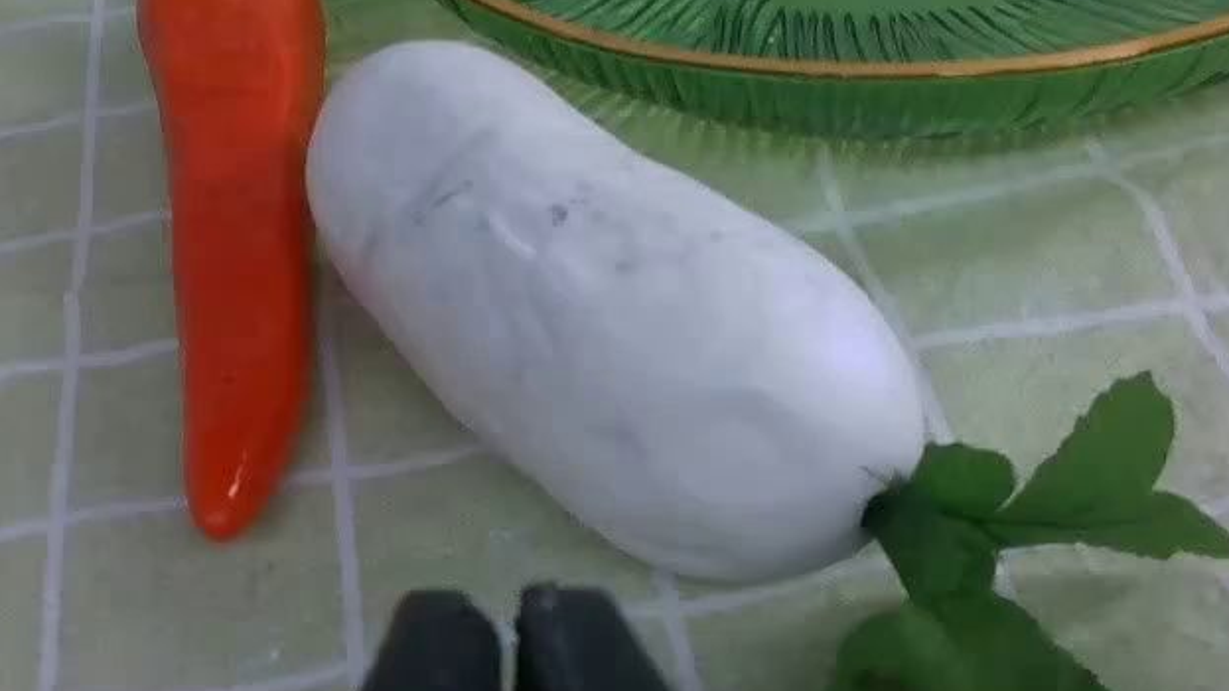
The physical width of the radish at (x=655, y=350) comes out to 5 cm.
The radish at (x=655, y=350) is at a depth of 24 cm.
